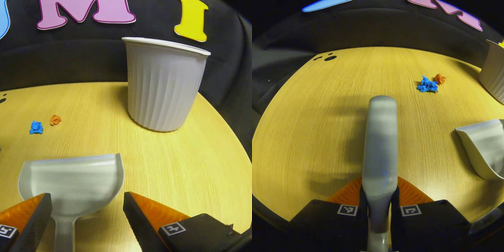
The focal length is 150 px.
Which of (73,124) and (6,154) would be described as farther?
(73,124)

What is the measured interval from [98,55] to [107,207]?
587 millimetres

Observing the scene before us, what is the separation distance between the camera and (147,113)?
1.179 ft

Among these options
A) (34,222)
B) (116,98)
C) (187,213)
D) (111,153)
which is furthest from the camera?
(116,98)

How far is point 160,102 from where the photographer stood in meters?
0.324

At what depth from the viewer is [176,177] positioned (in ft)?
0.920

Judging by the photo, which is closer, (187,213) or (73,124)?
(187,213)

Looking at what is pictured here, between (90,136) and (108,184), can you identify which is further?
(90,136)

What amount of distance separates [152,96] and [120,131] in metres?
0.134

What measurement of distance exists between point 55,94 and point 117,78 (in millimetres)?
286

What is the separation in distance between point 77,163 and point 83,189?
69 millimetres

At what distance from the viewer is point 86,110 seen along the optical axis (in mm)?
450

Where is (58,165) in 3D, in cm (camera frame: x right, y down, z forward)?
(-13.8, 9.6, 26.6)

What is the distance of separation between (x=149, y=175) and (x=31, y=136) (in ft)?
1.069

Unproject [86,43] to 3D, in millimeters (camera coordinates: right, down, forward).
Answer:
(-130, -377, 472)

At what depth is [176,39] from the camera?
498 millimetres

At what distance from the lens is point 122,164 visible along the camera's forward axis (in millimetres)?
273

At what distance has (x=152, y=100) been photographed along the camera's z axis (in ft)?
1.081

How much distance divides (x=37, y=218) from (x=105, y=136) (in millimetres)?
291

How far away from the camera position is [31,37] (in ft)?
1.257

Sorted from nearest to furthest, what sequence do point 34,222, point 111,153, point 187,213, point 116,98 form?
point 34,222
point 187,213
point 111,153
point 116,98

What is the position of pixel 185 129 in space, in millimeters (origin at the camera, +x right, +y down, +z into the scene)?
(181, 10, 412)

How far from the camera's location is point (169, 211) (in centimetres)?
10.3
